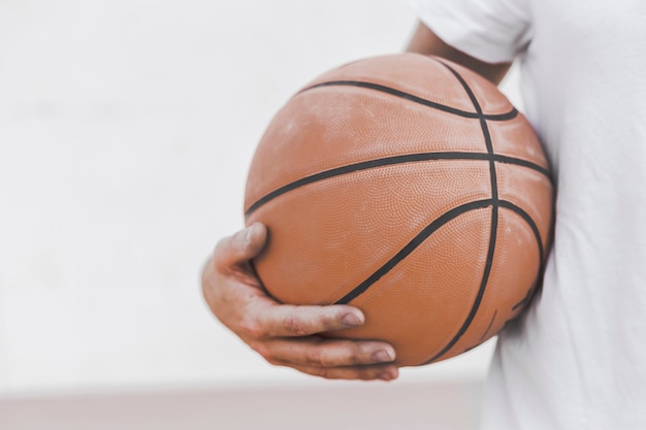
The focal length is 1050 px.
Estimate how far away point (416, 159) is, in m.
0.800
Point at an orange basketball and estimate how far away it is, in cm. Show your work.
Location: (402, 202)
Edges: (279, 112), (529, 295)
Apparent size = sqrt((529 - 279)^2 + (295 - 112)^2) = 310 px
Actual size: about 23.8 cm
Depth = focal length * actual size / apparent size = 1050 * 23.8 / 310 = 80.6 cm
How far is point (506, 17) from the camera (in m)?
0.877
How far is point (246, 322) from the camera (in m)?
0.861
